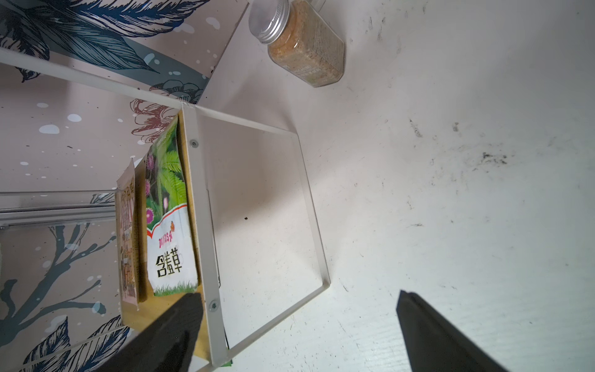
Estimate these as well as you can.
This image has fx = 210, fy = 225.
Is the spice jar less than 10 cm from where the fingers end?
No

